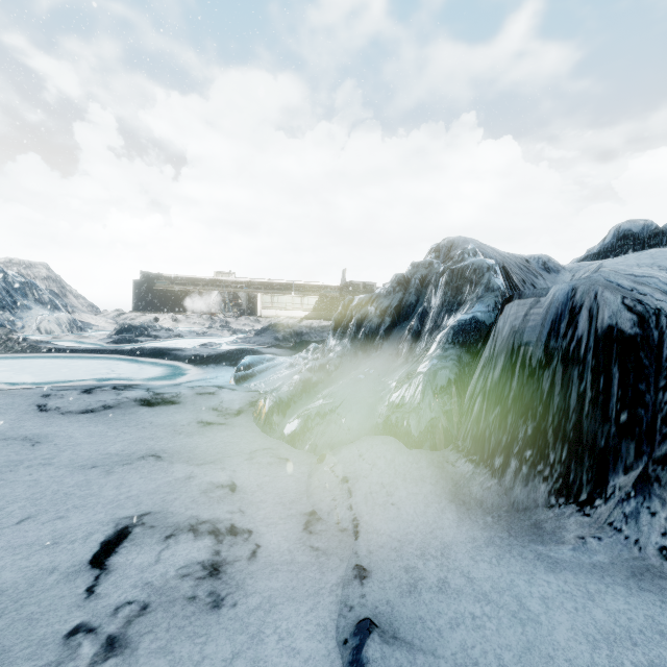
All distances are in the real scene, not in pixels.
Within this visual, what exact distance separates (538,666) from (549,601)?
1.79 ft

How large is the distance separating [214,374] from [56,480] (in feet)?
27.2

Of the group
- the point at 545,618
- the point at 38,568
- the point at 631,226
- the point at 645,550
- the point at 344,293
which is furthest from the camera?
the point at 344,293

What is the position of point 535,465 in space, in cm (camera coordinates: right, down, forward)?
(231, 151, 382)

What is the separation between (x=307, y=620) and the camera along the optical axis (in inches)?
116

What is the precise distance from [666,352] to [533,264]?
8.20 m

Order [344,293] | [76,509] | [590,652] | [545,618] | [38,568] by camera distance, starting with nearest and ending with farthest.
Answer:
[590,652] → [545,618] → [38,568] → [76,509] → [344,293]

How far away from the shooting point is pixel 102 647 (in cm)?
252

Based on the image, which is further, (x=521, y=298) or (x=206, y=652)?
(x=521, y=298)

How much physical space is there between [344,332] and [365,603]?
6.30m

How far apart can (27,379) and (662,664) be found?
55.1ft

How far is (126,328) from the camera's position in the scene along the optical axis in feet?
77.6

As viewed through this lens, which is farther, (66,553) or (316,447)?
(316,447)

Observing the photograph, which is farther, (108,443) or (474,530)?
(108,443)

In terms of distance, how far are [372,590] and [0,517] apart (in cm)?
464

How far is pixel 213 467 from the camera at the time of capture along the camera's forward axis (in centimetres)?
564

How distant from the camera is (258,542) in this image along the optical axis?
3814 mm

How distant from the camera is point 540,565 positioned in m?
3.02

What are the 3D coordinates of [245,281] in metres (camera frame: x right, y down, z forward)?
(-11.04, -6.47, 41.81)

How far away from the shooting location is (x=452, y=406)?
17.0 feet

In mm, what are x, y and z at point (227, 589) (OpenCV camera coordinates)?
(-1002, 2424, 3160)

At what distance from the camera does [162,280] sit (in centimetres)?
3919

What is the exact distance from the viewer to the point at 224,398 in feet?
30.1
